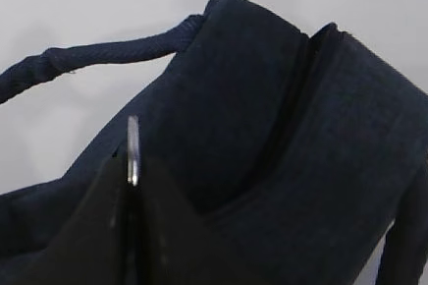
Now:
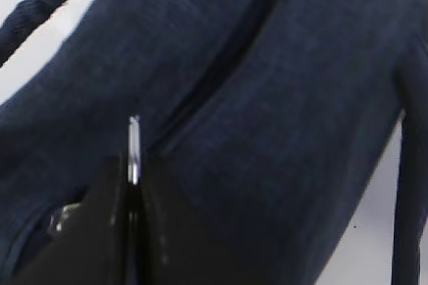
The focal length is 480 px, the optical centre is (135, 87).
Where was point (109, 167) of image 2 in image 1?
on the gripper
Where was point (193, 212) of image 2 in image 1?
on the gripper
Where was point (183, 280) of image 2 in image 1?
on the gripper
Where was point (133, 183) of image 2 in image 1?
on the gripper
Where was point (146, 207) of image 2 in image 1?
on the gripper
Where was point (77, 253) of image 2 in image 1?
on the gripper
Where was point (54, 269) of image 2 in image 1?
on the gripper
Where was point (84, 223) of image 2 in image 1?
on the gripper
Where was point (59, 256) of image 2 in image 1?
on the gripper
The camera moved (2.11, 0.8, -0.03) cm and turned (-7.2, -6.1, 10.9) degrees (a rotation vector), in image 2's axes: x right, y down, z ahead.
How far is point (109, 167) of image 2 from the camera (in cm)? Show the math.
Same point in image 1: it moves with the camera, so can't triangulate
Depth ~ 10.9 cm
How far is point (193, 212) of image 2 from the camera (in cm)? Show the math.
Same point in image 1: it moves with the camera, so can't triangulate
Depth ~ 9.0 cm
